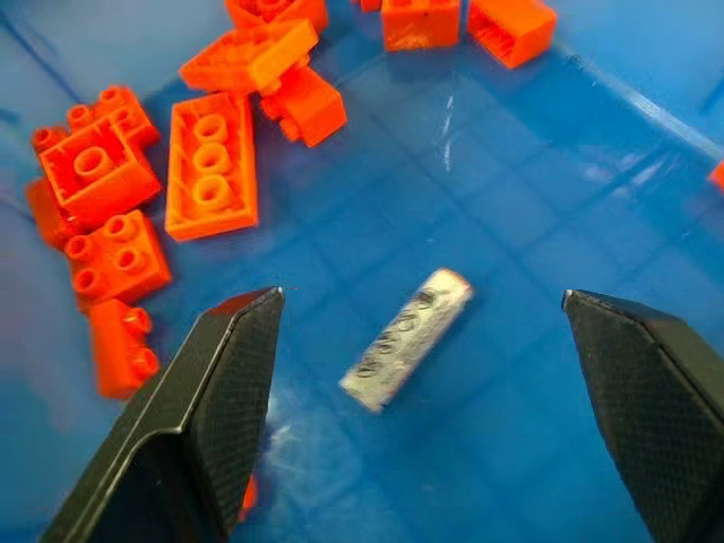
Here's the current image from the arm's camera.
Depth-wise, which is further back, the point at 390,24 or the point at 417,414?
For the point at 390,24 versus the point at 417,414, the deeper object is the point at 390,24.
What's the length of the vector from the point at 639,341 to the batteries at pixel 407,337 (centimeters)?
The direct distance between the point at 639,341 and the batteries at pixel 407,337 works out to 7.3 cm.
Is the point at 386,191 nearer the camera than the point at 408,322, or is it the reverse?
For the point at 386,191 versus the point at 408,322, closer to the camera is the point at 408,322.
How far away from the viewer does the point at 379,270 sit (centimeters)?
The z-distance from the camera to the point at 379,270 is 16.1 cm.
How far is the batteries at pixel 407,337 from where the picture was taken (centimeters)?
The depth at the batteries at pixel 407,337 is 13.8 cm.
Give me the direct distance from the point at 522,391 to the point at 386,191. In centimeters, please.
Measured point to point, the point at 522,391 and the point at 386,191 are 8.8 cm apart.
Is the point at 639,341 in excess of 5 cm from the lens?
yes
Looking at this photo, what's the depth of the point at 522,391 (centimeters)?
By my estimate, the point at 522,391 is 13.6 cm from the camera.
